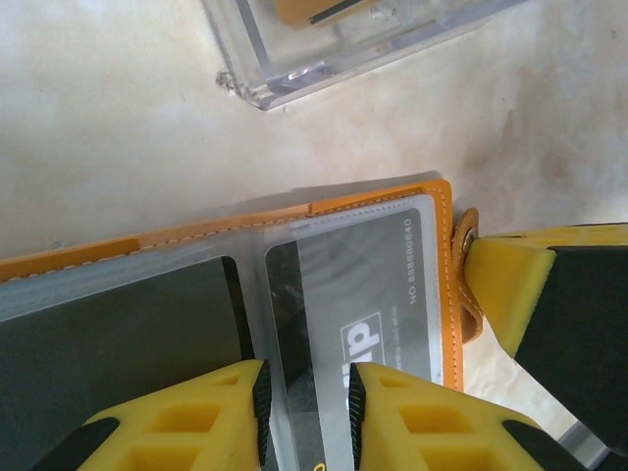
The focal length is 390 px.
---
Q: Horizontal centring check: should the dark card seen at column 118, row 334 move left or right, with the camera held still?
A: right
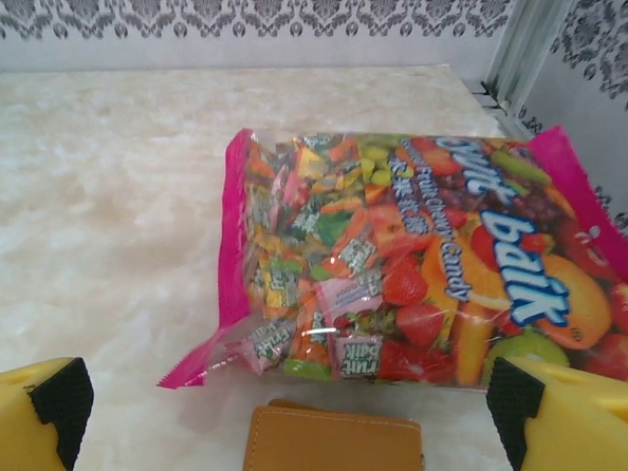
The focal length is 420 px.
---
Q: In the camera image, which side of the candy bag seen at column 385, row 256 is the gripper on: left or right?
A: left
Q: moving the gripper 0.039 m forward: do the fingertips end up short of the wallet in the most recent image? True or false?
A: true
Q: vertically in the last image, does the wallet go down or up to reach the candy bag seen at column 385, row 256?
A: up
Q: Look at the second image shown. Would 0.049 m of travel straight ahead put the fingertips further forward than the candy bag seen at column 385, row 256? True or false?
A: false
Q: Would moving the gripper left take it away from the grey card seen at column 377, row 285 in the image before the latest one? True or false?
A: true
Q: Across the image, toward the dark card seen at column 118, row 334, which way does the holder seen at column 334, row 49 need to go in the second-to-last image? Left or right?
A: left
